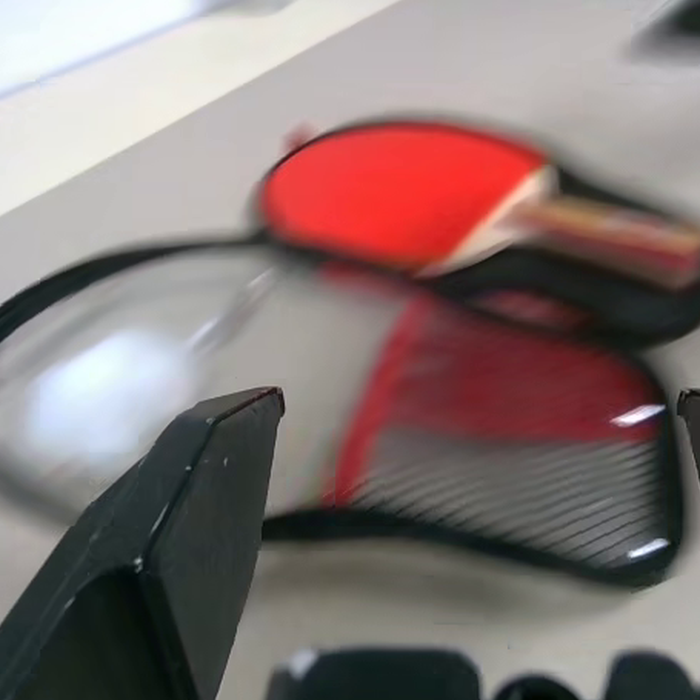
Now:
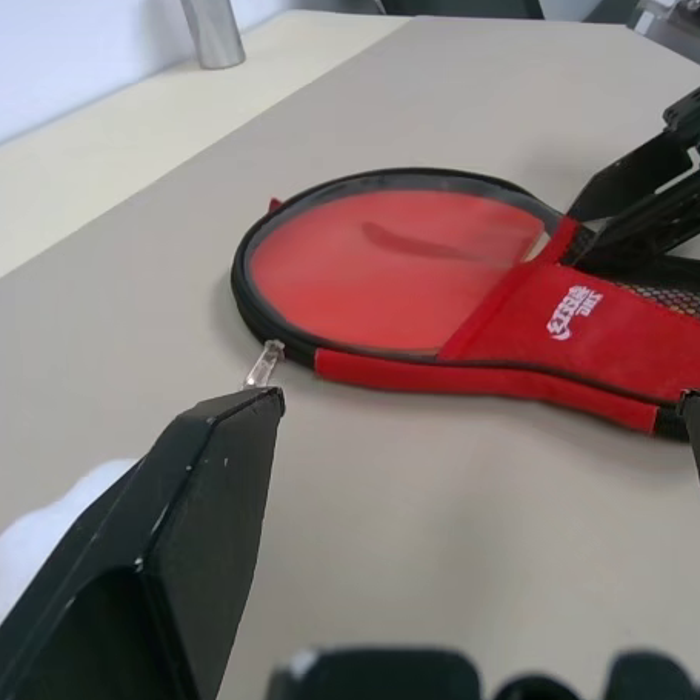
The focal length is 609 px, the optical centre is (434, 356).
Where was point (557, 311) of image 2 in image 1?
moved
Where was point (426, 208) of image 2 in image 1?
[437, 146]
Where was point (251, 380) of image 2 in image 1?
[261, 284]
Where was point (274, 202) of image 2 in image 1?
[297, 134]
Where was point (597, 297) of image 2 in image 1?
moved
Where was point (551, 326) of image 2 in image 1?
moved
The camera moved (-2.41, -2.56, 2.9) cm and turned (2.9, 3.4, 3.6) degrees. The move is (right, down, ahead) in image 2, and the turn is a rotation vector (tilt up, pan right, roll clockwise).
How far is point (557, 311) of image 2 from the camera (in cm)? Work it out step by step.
Match in image 1: it moved, so can't triangulate
Depth by eye ≈ 26.9 cm
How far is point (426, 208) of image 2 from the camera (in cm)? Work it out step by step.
Match in image 1: (437, 146)
Lens distortion: small
Without the rotation = (437, 146) rotated by (-2.9, -3.4, -3.6) degrees = (389, 181)
Disparity in x = 389 − 426 = -37 px
Pixels from centre = 389 − 434 = -45 px
Depth = (focal length × move right − pixels from centre × move ahead) / disparity = (609 × (-2.41) − (-45) × 2.9) / (-37) = (-1467.69 − (-130.5)) / (-37) = -1337.19 / (-37) = 36.1 cm
